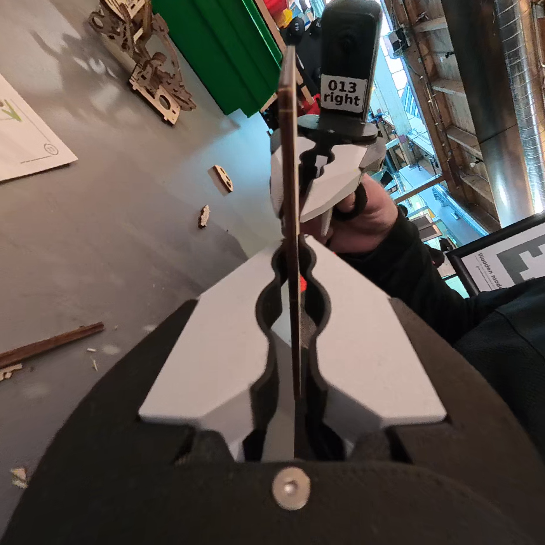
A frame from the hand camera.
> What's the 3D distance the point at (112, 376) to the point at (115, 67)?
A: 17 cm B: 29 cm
B
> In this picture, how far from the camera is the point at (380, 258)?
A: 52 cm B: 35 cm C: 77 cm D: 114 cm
B
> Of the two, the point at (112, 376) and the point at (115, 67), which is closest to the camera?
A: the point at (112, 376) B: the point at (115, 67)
A
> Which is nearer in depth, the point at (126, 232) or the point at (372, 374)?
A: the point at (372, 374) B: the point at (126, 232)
A
